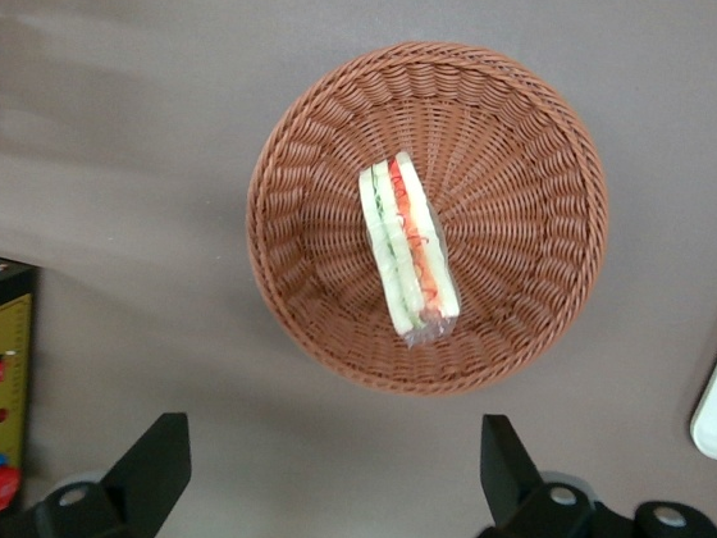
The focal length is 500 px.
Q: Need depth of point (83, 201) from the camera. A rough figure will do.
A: 47 cm.
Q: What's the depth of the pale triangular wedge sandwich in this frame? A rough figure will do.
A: Estimated at 37 cm.
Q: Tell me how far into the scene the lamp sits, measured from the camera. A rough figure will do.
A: I don't see a lamp.
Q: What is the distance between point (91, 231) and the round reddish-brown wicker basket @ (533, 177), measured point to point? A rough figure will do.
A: I get 41 cm.
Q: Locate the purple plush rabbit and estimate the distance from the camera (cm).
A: There isn't a purple plush rabbit in this view.
